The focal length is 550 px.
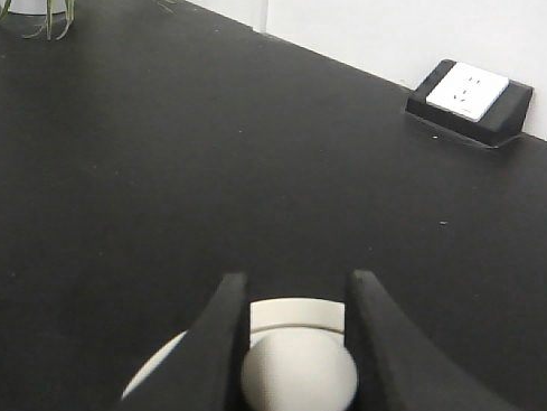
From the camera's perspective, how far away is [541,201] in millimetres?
643

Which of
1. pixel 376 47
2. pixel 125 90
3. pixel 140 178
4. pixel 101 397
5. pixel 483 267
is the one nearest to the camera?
pixel 101 397

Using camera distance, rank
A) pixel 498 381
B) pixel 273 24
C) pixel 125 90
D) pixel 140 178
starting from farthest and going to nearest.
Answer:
pixel 273 24
pixel 125 90
pixel 140 178
pixel 498 381

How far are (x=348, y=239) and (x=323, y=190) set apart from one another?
0.300 ft

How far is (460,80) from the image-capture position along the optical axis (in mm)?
804

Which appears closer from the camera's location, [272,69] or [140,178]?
[140,178]

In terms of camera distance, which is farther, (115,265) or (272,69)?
(272,69)

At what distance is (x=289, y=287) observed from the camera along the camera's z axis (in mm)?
491

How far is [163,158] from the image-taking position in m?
0.67

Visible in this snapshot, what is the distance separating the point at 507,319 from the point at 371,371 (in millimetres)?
429

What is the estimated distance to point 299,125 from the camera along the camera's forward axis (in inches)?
30.39

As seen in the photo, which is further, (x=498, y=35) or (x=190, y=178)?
(x=498, y=35)

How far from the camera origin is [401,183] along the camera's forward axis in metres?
0.66

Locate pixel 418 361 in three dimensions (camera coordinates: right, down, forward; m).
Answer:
(0.021, 0.023, 0.082)

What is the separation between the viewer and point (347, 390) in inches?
4.14

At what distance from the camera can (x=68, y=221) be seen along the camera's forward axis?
1.814 ft

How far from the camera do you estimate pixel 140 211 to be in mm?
573

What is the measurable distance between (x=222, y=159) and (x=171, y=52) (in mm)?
406

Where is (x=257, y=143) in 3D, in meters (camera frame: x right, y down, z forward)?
(-0.021, -0.081, 0.719)

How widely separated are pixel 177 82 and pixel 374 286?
0.81 metres

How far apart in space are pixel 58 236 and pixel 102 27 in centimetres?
68.2

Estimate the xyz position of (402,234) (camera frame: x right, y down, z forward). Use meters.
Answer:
(0.133, 0.030, 0.570)

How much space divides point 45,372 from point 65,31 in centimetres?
78.2
